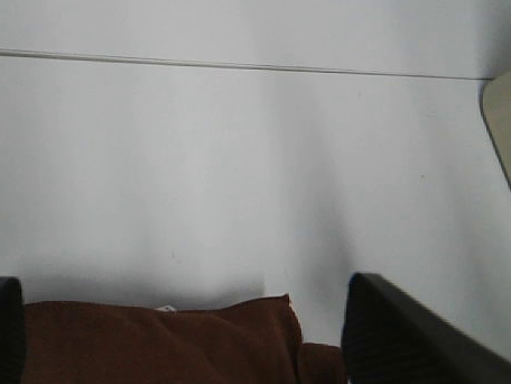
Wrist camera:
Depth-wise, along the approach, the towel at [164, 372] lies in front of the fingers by 114mm.
